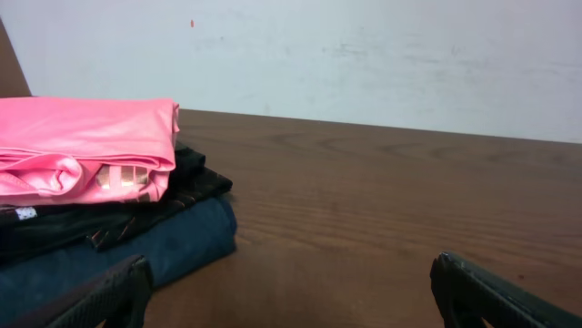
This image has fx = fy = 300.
Operator: How far must I push the gripper forward so the fingertips line up with the small white tag at [25, 212]? (in metres) Format: JSON
Robot: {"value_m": 0.097}
Operator: How big is the sideways gap from the hand to the small white tag at [25, 212], and which way? (in metres) Format: JSON Count right as positive.
Robot: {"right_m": -0.186}
